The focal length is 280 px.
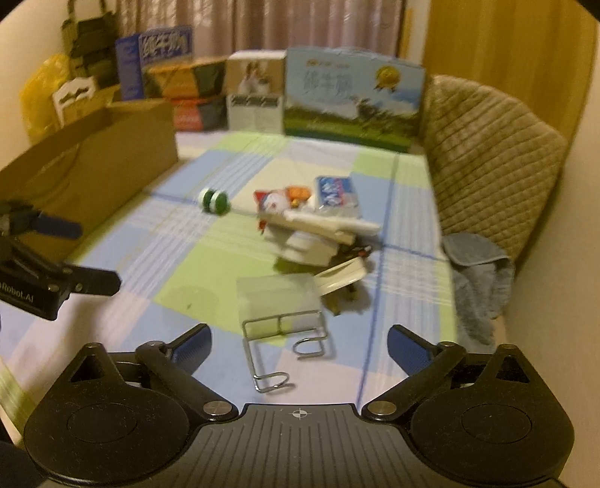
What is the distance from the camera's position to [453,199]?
63.8cm

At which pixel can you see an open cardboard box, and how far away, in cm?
(94,164), 29.9 cm

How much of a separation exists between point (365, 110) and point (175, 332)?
512 mm

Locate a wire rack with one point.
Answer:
(281, 324)

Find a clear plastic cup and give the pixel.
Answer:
(279, 300)

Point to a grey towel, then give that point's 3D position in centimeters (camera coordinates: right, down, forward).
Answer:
(480, 278), at (45.2, 4.8, 60.1)

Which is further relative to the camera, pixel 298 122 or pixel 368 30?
pixel 368 30

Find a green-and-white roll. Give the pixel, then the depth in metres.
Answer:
[213, 201], 0.360 metres

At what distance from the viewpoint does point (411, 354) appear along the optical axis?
4.13 inches

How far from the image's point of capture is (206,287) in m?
0.28

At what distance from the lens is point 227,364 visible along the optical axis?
0.23 meters

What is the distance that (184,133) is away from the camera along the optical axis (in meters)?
0.59

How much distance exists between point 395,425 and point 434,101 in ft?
2.18

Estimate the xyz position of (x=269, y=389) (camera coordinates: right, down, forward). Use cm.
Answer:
(-2.5, 10.6, 21.0)

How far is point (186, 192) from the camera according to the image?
16.17 inches

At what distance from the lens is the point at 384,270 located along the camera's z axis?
0.32 meters

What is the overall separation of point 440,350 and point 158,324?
9.86 inches

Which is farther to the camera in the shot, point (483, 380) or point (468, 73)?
point (468, 73)

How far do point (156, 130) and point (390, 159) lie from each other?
1.455 feet

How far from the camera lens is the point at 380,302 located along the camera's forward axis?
28.2 cm

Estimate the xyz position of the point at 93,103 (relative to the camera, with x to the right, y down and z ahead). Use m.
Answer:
(-0.960, -0.724, 0.885)

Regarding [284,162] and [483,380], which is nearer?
[483,380]

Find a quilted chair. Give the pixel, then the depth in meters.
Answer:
(484, 157), 0.549 meters
